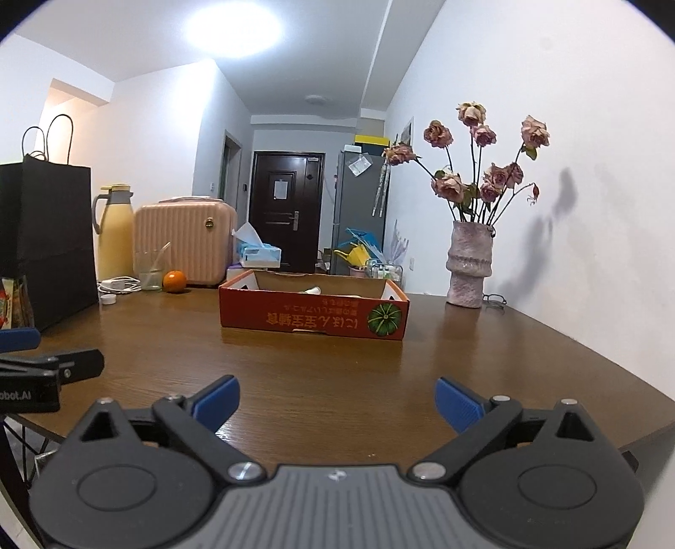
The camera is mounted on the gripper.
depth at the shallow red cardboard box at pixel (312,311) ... 1.7 ft
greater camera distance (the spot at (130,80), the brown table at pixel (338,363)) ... The spot at (130,80)
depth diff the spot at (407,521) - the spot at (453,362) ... -1.3 ft
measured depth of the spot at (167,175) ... 8.4 ft
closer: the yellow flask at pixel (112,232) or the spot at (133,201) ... The yellow flask at pixel (112,232)
